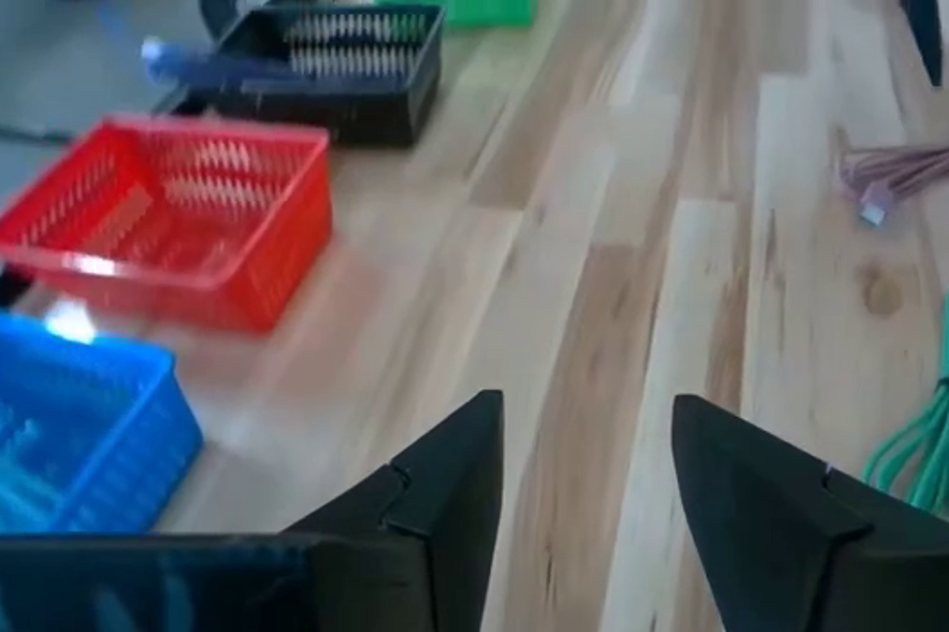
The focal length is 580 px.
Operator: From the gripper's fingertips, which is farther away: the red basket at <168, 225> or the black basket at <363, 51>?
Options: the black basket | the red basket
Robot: the black basket
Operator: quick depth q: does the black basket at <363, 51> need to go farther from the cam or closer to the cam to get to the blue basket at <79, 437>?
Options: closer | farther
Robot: closer
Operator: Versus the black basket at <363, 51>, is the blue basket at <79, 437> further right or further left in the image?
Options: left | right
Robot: left
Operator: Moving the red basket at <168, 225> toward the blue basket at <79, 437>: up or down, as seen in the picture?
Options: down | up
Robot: down
